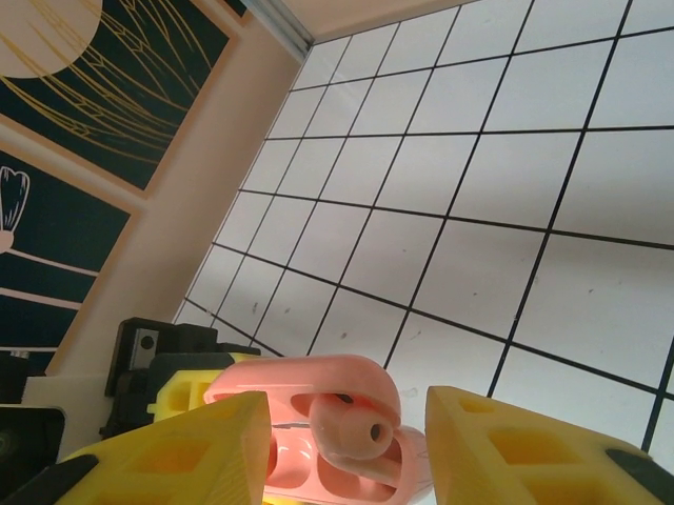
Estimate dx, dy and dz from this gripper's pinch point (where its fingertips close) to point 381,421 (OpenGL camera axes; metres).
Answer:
(0.010, -0.009, -0.015)

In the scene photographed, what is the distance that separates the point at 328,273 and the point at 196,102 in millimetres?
420

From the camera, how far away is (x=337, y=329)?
448mm

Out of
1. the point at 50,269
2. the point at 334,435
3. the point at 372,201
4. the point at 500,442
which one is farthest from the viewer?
the point at 50,269

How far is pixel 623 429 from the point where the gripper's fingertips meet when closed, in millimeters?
263

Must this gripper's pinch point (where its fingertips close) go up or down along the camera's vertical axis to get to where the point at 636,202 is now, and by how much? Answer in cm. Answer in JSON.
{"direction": "up", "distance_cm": 7.6}

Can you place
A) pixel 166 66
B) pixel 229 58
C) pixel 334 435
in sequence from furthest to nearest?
pixel 229 58
pixel 166 66
pixel 334 435

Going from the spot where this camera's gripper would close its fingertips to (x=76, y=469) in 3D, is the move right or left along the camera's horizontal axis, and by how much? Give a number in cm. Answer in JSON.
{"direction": "left", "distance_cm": 4.0}

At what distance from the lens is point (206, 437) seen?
7.0 cm

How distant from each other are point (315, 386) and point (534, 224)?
1.021 feet

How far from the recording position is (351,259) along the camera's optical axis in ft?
1.565

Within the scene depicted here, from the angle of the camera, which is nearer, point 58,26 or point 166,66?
point 58,26

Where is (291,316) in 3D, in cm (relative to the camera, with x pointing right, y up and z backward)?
(-5.5, -7.1, -50.1)

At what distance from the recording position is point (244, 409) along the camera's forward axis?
0.079 meters

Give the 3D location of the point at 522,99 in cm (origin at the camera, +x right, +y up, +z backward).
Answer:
(18.8, 15.9, -41.7)

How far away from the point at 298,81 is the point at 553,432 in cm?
75.0

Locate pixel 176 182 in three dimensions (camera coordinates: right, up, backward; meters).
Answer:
(-0.272, 0.126, -0.703)

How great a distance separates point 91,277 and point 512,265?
60.5cm

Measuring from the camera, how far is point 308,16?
0.753m

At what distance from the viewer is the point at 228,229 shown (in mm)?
676

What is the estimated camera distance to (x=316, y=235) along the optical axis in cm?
53.2

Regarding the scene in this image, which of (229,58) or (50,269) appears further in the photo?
(229,58)

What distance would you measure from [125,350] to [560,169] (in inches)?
14.21

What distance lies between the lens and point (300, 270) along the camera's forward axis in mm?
523

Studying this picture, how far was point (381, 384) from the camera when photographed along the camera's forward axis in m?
0.111

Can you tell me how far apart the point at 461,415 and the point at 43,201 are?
0.681m

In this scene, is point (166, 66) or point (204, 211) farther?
point (204, 211)
